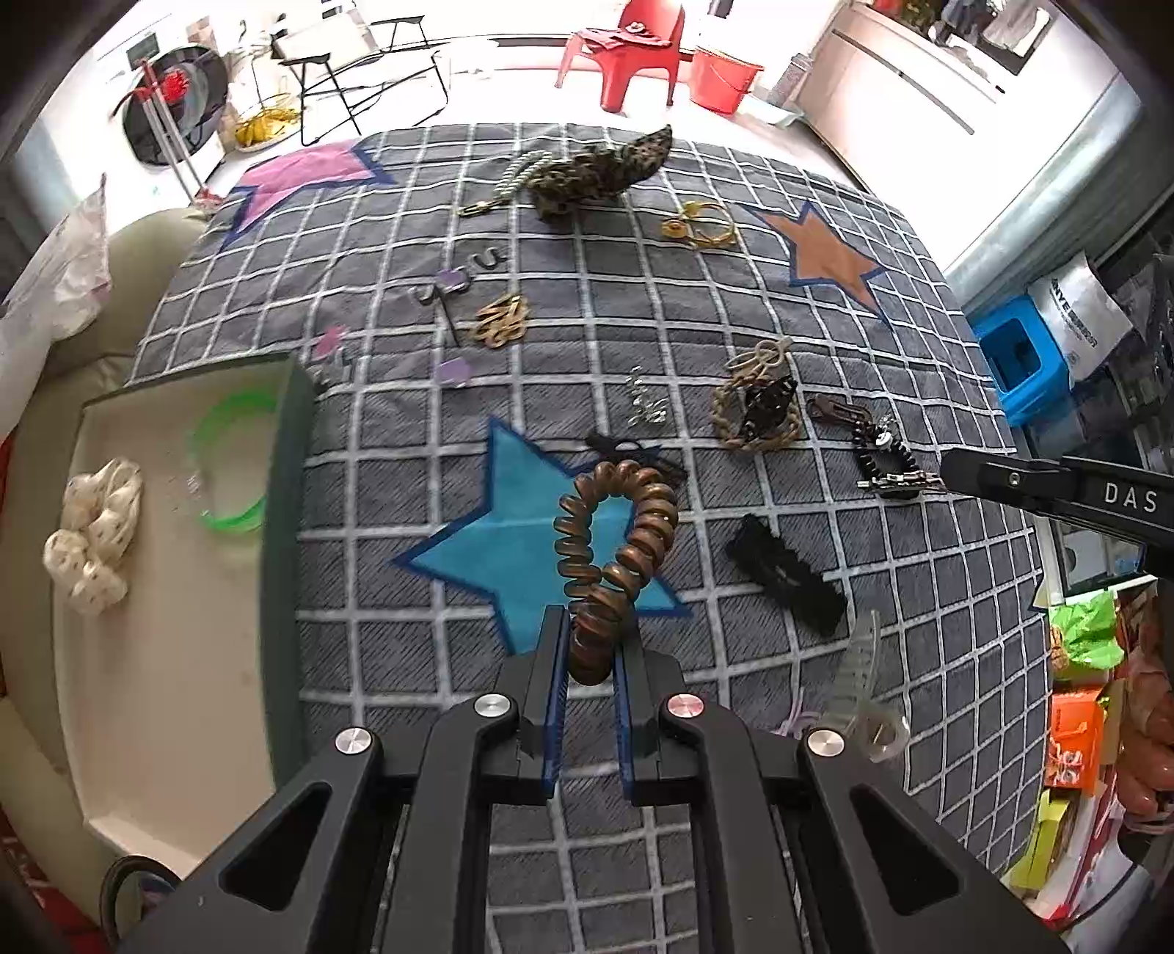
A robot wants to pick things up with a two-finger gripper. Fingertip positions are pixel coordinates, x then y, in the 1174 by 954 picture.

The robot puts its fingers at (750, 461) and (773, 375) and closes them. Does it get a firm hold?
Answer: No

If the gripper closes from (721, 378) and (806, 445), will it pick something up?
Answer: Yes

